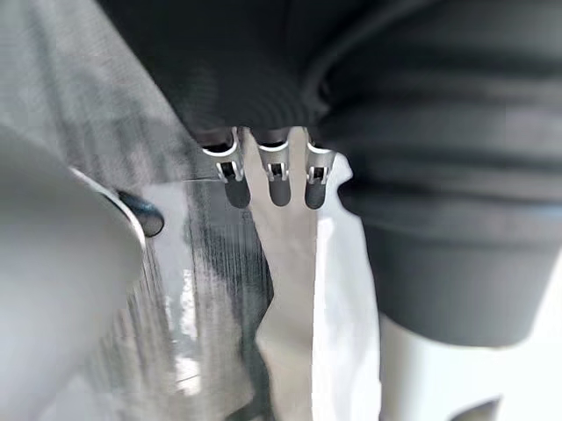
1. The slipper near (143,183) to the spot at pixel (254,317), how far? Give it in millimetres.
Slipper not visible
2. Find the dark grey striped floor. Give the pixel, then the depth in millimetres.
(212,264), 578 mm
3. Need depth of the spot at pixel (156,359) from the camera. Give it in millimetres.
586 mm
